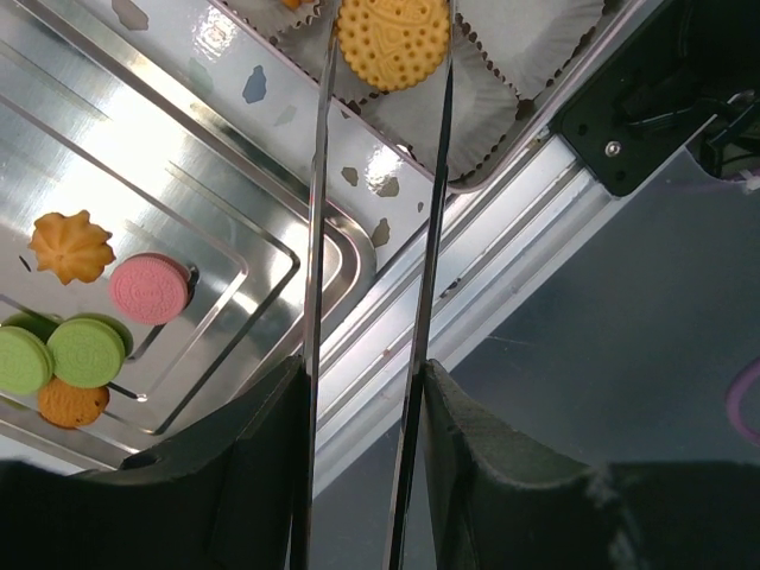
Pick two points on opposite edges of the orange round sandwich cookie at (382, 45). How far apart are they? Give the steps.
Actual span ≈ 4.5 cm
Edge pixels: (340, 45), (447, 45)
Span in pixels = 447 - 340 = 107 px
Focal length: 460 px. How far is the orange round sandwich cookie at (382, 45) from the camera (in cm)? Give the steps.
Depth = focal length · actual span / span in pixels = 460 · 4.5 / 107 = 19.3 cm
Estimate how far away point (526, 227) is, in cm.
29.7
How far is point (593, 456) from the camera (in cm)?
38.5
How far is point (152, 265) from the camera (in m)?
0.272
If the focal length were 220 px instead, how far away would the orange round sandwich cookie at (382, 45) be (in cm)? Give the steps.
Depth = focal length · actual span / span in pixels = 220 · 4.5 / 107 = 9.3 cm
